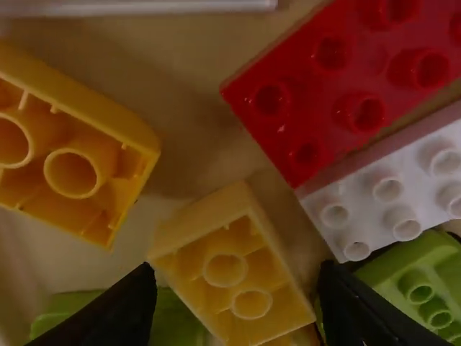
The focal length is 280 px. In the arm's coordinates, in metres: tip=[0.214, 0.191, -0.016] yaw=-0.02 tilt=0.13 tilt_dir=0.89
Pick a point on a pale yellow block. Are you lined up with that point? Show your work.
Pale yellow block: pixel (248, 285)
Spot straight below the gripper: (238, 277)
Error right in the image ≈ 0.003 m
Error up in the image ≈ 0.002 m
Image right, in the arm's axes = (cos(yaw), sin(yaw)) = (cos(-0.02), sin(-0.02)) = (1.000, -0.020)
Image up, in the arm's axes = (-sin(yaw), cos(yaw)) = (0.020, 1.000)
Move = error right × image right + error up × image up = 0.003 × (1.000, -0.020) + 0.002 × (0.020, 1.000) = (0.003, 0.002) m
Target = tip + move = (0.214, 0.191) + (0.003, 0.002) = (0.217, 0.193) m
Distance to move = √(0.003² + 0.002²) = 0.004 m
Lined up (within 0.02 m)? 0.004 < 0.02, so yes
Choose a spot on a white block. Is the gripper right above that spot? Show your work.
White block: pixel (389, 188)
Spot straight below the gripper: (238, 277)
Error right in the image ≈ 0.046 m
Error up in the image ≈ 0.031 m
Image right, in the arm's axes = (cos(yaw), sin(yaw)) = (cos(-0.02), sin(-0.02)) = (1.000, -0.020)
Image up, in the arm's axes = (-sin(yaw), cos(yaw)) = (0.020, 1.000)
Move = error right × image right + error up × image up = 0.046 × (1.000, -0.020) + 0.031 × (0.020, 1.000) = (0.047, 0.030) m
Target = tip + move = (0.214, 0.191) + (0.047, 0.030) = (0.261, 0.221) m
Distance to move = √(0.047² + 0.030²) = 0.056 m
Lined up (within 0.02 m)? 0.056 ≥ 0.02, so no
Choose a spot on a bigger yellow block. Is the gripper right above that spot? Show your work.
Bigger yellow block: pixel (73, 156)
Spot straight below the gripper: (238, 277)
Error right in the image ≈ -0.043 m
Error up in the image ≈ 0.045 m
Image right, in the arm's axes = (cos(yaw), sin(yaw)) = (cos(-0.02), sin(-0.02)) = (1.000, -0.020)
Image up, in the arm's axes = (-sin(yaw), cos(yaw)) = (0.020, 1.000)
Move = error right × image right + error up × image up = -0.043 × (1.000, -0.020) + 0.045 × (0.020, 1.000) = (-0.042, 0.046) m
Target = tip + move = (0.214, 0.191) + (-0.042, 0.046) = (0.172, 0.237) m
Distance to move = √((-0.042)² + 0.046²) = 0.062 m
Lined up (within 0.02 m)? 0.062 ≥ 0.02, so no
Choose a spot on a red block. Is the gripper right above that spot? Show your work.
Red block: pixel (317, 94)
Spot straight below the gripper: (238, 277)
Error right in the image ≈ 0.020 m
Error up in the image ≈ 0.059 m
Image right, in the arm's axes = (cos(yaw), sin(yaw)) = (cos(-0.02), sin(-0.02)) = (1.000, -0.020)
Image up, in the arm's axes = (-sin(yaw), cos(yaw)) = (0.020, 1.000)
Move = error right × image right + error up × image up = 0.020 × (1.000, -0.020) + 0.059 × (0.020, 1.000) = (0.021, 0.059) m
Target = tip + move = (0.214, 0.191) + (0.021, 0.059) = (0.235, 0.250) m
Distance to move = √(0.021² + 0.059²) = 0.063 m
Lined up (within 0.02 m)? 0.063 ≥ 0.02, so no
